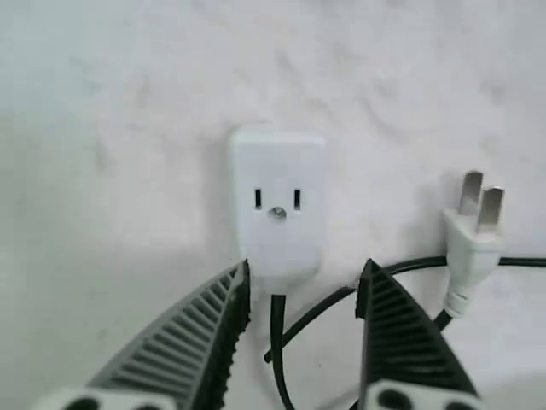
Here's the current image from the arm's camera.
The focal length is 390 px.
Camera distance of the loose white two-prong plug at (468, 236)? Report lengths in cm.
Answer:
Roughly 14.0cm.
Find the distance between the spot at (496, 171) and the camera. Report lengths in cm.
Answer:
Roughly 13.7cm from the viewpoint.
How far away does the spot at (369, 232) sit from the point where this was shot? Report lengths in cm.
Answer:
Depth: 14.5cm.
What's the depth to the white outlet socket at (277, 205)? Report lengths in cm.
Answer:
It's 13.9cm away.
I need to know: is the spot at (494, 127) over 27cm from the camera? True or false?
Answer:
false
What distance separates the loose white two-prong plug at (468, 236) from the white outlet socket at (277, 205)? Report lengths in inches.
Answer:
Around 2.7in.
